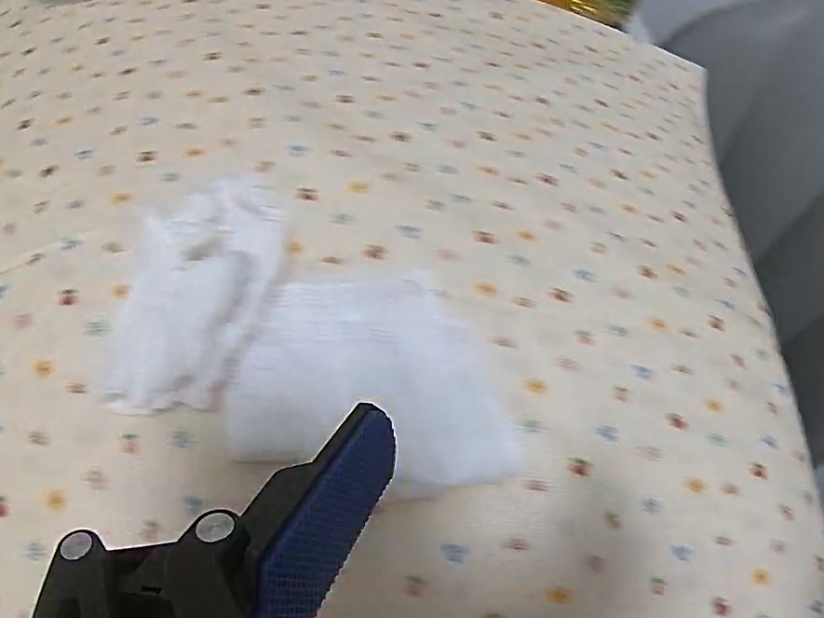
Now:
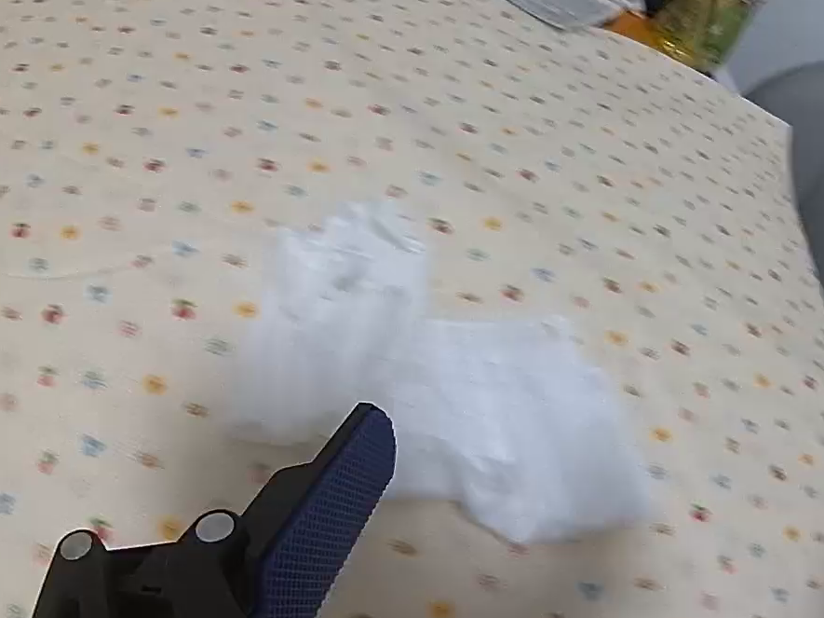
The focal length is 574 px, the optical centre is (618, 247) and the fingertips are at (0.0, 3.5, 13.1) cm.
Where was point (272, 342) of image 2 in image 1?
[137, 317]
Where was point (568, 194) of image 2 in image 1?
[444, 151]
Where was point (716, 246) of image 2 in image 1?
[609, 191]
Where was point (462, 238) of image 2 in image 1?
[327, 203]
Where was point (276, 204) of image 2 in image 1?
[151, 191]
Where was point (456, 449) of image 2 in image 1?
[305, 408]
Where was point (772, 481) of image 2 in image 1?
[670, 430]
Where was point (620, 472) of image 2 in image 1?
[480, 425]
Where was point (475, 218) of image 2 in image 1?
[342, 183]
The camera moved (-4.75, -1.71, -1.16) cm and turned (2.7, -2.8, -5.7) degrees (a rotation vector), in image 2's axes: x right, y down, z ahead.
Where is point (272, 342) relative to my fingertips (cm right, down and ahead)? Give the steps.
In image 1: (137, 317)
Lens distortion: too large to triangulate
Estimated depth ≈ 17.5 cm
Right of the camera ≈ -12.3 cm
Down from the camera ≈ 3.4 cm
Offset = (right, down, depth) − fingertips = (-12.3, 3.4, 17.5) − (0.0, 3.5, 13.1) = (-12.3, -0.1, 4.4) cm
Would the fingertips close on that exact spot? no
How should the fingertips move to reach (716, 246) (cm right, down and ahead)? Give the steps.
In image 1: (609, 191)
Lens distortion: small
Without the rotation = (609, 191) rotated by (-2.7, 2.8, 5.7) degrees = (641, 219)
Parallax in x = 641 − 716 = -75 px
Pixels from centre = 641 − 618 = 23 px
Depth = (focal length × move right − pixels from centre × move ahead) ÷ parallax = (574 × (-4.75) − 23 × (-1.16)) ÷ (-75) = (-2726.5 − (-26.68)) ÷ (-75) = -2699.82 ÷ (-75) = 36.0 cm
Right of the camera = (x − centre x) × depth ÷ focal length = (716 − 618) × 36.0 ÷ 574 = 6.1 cm
Down from the camera = (y − centre y) × depth ÷ focal length = (246 − 247) × 36.0 ÷ 574 = -0.1 cm
Offset = (right, down, depth) − fingertips = (6.1, -0.1, 36.0) − (0.0, 3.5, 13.1) = (6.1, -3.6, 22.9) cm
Would the fingertips close on that exact spot? no
